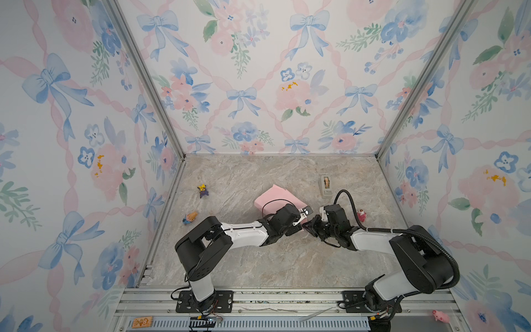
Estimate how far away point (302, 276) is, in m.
0.817
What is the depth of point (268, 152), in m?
1.259
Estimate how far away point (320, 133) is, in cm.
117.7
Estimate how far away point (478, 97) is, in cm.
68.5
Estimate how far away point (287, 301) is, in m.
0.768
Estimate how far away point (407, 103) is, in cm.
99.8
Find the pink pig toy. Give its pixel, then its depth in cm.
(437, 315), 71.3 cm
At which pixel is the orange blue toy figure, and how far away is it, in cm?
(190, 217), 94.5 cm
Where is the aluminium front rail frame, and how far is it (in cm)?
(432, 309), 73.3 cm
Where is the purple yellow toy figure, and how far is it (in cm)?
(203, 191), 104.4 cm
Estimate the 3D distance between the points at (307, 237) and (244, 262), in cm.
29.0
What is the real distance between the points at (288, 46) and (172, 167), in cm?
87.4
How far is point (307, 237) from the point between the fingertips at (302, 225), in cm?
5.8
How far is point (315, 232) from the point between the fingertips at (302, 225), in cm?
10.1
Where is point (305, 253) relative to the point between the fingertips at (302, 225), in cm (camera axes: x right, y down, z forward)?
0.0, 10.6, -5.7
